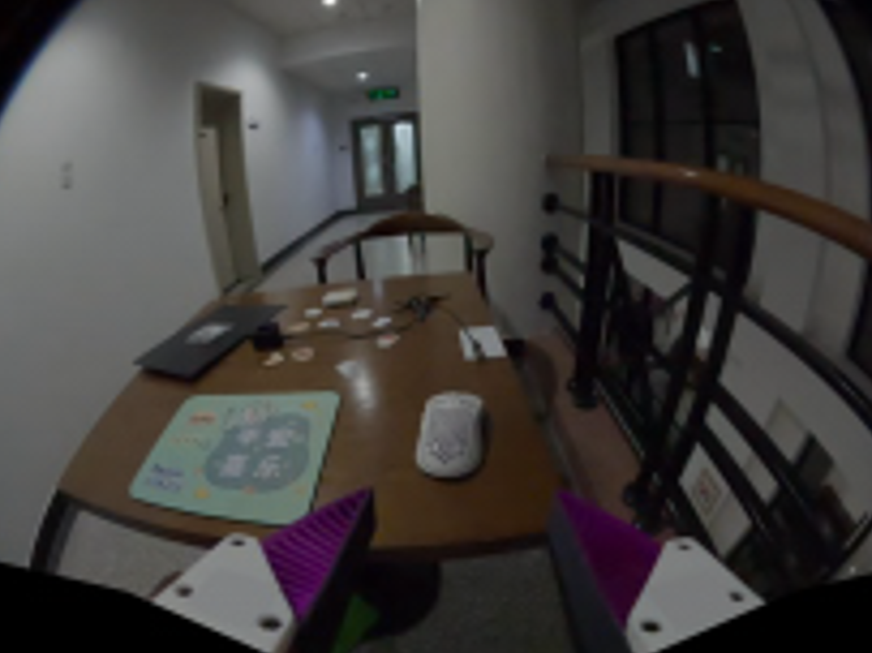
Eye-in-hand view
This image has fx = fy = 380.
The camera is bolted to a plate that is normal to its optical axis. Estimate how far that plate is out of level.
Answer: Around 65 deg.
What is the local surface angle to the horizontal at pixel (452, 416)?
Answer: Around 8 deg.
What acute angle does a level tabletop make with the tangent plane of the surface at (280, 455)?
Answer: Around 1 deg.
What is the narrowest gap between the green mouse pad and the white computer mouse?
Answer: Around 10.5 cm.
